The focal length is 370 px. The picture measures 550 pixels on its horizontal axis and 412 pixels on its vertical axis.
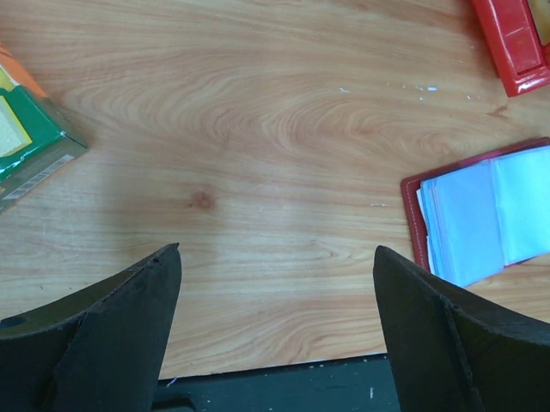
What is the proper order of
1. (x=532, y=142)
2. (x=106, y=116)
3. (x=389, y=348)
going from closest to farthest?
(x=389, y=348) < (x=106, y=116) < (x=532, y=142)

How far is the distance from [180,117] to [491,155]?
0.256 metres

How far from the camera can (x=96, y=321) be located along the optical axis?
8.0cm

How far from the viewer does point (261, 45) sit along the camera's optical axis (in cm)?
24.2

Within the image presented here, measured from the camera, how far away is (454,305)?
0.087 metres

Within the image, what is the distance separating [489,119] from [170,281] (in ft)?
0.983

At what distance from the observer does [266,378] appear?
258mm

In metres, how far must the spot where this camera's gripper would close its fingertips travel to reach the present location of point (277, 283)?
0.113

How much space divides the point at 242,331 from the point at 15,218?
0.498 ft

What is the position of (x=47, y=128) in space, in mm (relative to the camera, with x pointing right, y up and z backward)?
(-90, 31, -148)

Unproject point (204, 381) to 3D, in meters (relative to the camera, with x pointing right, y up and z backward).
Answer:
(-0.046, -0.117, -0.244)

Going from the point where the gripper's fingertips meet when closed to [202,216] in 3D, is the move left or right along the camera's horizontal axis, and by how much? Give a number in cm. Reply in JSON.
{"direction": "left", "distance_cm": 4.7}

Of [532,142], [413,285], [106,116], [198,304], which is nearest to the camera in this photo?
[413,285]

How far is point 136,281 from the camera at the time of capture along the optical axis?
103 millimetres

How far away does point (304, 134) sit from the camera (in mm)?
256

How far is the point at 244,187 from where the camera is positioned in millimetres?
245

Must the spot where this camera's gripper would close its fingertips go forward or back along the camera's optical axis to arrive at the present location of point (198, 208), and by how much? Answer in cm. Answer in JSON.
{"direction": "forward", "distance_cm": 8.6}

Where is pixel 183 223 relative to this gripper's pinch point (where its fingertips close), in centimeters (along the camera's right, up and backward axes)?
(-5.8, 0.8, -8.4)

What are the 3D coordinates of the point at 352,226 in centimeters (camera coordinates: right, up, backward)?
(5.7, -1.5, -27.4)

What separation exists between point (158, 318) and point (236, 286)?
0.130 meters

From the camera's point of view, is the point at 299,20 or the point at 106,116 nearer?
the point at 106,116

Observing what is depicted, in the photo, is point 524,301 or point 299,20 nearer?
point 299,20

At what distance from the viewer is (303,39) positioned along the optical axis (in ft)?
0.824

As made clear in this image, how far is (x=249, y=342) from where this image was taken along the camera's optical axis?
25.3 cm

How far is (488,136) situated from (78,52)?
0.310 metres

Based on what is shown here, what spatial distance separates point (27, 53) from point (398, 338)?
8.97 inches
